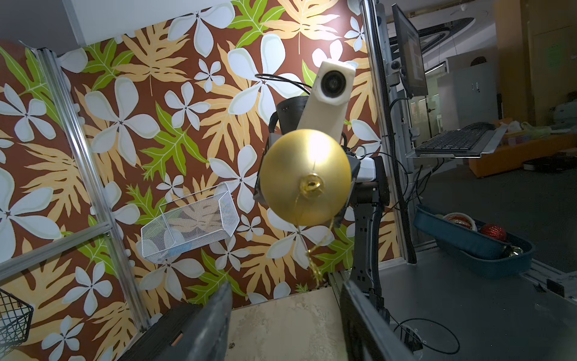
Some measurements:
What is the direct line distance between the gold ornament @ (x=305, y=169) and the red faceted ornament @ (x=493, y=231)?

780 millimetres

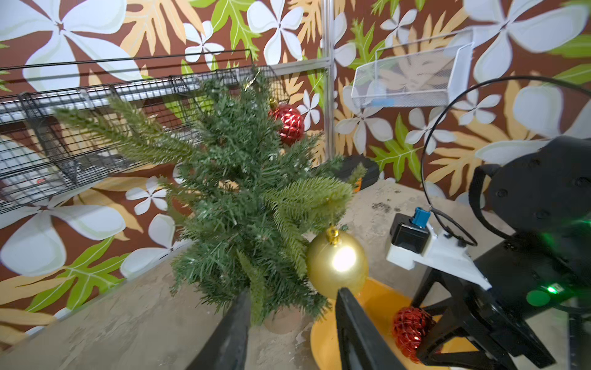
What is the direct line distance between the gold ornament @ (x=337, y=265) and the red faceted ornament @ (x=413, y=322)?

161 millimetres

